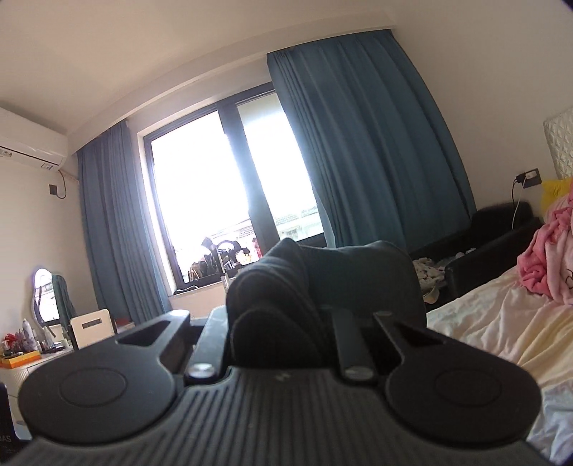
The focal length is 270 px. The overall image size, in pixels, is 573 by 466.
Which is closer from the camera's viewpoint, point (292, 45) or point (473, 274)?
point (473, 274)

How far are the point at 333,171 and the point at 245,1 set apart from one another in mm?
1377

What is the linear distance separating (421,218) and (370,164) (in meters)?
0.504

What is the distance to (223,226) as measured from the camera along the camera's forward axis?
2.046 m

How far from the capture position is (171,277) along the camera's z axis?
1963 millimetres

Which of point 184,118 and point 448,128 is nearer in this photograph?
point 448,128

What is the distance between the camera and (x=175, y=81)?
1.739m

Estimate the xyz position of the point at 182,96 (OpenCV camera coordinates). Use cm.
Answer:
(-82.4, -112.6, 194.0)

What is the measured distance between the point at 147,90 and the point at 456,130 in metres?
2.397

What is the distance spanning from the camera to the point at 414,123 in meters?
1.668

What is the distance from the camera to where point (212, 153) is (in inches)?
81.62

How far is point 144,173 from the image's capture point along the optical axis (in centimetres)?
199.5

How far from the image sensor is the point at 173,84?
174.0 cm

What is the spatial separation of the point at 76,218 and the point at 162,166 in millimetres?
916

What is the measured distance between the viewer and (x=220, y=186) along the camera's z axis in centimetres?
205.2

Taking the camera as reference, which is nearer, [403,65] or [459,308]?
[459,308]

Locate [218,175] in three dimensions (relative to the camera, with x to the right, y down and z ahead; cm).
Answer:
(-49.8, -44.2, 205.7)

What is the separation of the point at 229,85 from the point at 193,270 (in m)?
1.532

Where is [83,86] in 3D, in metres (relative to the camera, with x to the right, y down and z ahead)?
(-1.550, -1.129, 1.439)

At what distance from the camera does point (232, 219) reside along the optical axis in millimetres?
2035

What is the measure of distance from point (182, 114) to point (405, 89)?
5.998 feet

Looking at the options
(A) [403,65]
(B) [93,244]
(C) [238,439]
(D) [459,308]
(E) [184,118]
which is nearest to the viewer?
(C) [238,439]

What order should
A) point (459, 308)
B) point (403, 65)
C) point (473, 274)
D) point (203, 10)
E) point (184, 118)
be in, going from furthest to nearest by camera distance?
point (184, 118)
point (403, 65)
point (203, 10)
point (473, 274)
point (459, 308)
